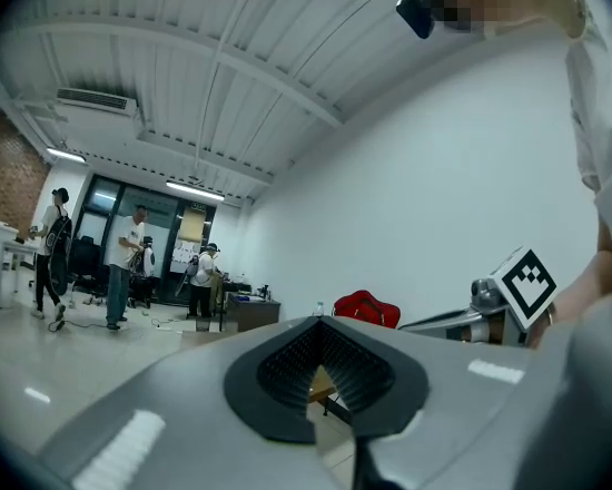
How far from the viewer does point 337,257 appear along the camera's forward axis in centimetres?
131.7

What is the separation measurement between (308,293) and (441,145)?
152.1 cm

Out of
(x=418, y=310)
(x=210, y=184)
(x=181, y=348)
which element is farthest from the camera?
(x=210, y=184)

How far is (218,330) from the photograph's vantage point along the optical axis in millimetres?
2376

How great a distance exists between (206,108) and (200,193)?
1756 mm

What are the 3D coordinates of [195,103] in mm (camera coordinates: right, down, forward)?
(-1402, -1747, 1481)

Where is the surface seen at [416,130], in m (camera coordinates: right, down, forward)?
(0.762, -0.786, 0.884)

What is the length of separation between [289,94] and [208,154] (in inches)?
73.84

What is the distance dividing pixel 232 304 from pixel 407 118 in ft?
8.466

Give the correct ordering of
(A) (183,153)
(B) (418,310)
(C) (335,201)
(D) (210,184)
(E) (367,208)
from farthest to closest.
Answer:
1. (D) (210,184)
2. (A) (183,153)
3. (C) (335,201)
4. (E) (367,208)
5. (B) (418,310)

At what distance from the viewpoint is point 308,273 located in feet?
5.174

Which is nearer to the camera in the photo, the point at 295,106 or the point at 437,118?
the point at 437,118

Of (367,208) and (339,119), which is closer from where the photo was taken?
(367,208)

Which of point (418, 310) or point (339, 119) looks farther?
point (339, 119)

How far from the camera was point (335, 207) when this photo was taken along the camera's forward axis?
1.449m

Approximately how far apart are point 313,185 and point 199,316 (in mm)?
3019

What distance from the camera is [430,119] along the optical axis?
79.8 centimetres

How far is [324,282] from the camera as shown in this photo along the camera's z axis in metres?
1.382

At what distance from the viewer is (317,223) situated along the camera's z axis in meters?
1.613

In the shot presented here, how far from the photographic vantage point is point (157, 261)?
3.097 m

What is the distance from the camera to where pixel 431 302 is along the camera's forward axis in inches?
27.81

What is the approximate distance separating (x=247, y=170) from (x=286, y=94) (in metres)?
1.758

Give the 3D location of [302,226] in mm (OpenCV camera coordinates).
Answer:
(-43, -201, 1830)
